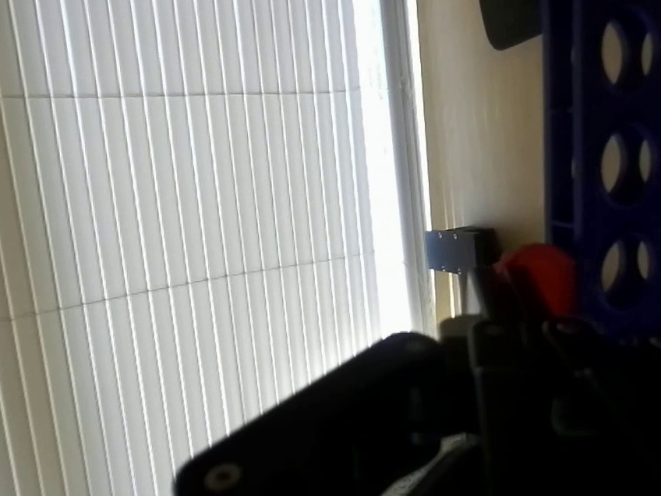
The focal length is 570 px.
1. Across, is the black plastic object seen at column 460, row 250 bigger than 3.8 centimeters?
Yes.
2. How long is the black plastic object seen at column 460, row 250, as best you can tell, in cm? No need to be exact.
9 centimeters.
